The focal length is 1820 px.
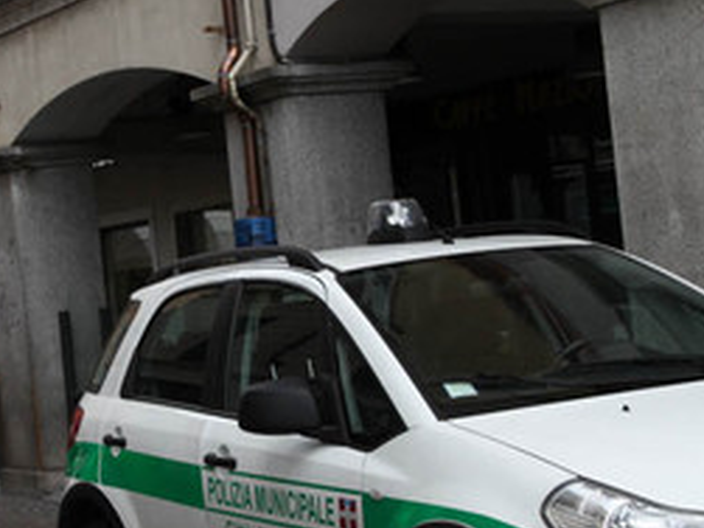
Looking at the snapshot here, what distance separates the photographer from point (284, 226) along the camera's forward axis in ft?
37.8

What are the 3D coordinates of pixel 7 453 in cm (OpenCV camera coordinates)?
(-302, 166, 1576)

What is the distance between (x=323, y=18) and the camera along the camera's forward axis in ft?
36.3

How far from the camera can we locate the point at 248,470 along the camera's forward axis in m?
6.44

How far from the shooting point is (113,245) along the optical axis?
75.9 feet

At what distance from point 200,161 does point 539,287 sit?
1458 cm

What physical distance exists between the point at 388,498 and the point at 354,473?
215 millimetres

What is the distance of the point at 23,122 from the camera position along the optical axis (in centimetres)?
1491

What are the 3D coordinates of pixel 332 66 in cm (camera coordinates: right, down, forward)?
(-13, -125, 1153)

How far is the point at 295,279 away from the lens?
21.5 ft

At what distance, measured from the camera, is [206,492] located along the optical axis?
6734 millimetres

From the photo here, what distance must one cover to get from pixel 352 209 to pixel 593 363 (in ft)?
18.0

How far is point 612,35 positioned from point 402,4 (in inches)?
102

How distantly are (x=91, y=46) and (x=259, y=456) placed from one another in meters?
7.95

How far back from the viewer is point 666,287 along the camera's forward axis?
6615mm

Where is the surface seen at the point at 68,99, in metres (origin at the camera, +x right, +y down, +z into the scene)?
(-2.27, -1.32, 14.42)

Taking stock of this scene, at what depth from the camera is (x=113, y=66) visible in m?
13.4

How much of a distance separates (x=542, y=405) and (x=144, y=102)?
1210 centimetres
